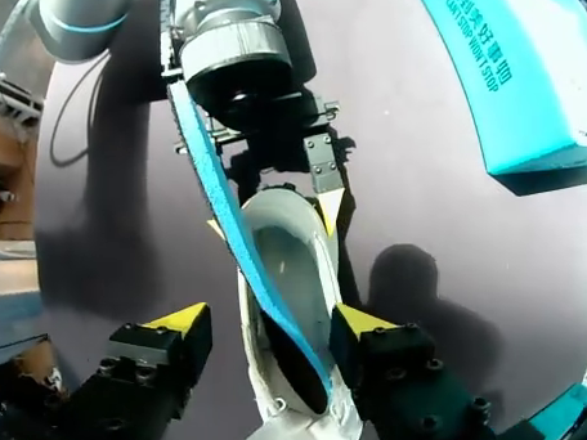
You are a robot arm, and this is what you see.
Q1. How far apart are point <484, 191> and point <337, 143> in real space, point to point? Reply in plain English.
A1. Somewhere around 0.180 metres.

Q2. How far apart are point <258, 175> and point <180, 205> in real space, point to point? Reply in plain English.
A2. Somewhere around 0.089 metres.

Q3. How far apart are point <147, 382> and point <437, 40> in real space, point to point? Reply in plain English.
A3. Somewhere around 0.420 metres.

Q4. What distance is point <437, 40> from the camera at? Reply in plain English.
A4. I'd say 0.262 metres.

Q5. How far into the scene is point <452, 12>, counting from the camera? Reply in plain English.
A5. About 0.213 metres.

